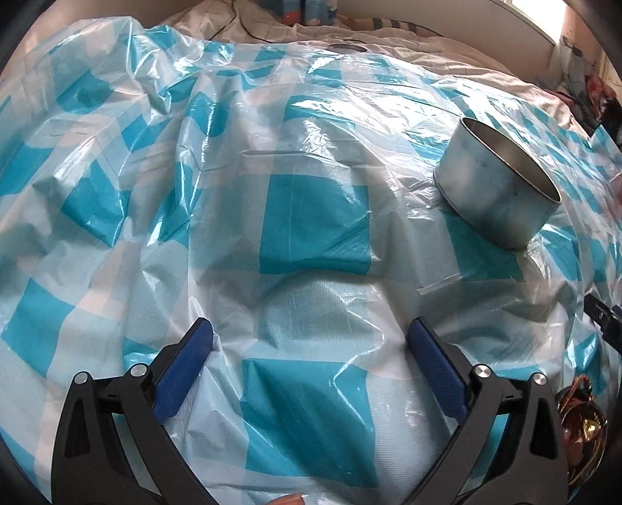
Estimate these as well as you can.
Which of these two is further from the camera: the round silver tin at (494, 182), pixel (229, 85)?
pixel (229, 85)

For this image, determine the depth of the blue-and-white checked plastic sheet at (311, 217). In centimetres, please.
about 12.2 cm

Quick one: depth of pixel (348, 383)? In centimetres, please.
about 7.3 cm

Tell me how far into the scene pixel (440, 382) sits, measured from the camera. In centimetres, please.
about 7.1 cm

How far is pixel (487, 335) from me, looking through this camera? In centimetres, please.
about 9.3 cm

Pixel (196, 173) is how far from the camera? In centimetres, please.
about 14.5 cm

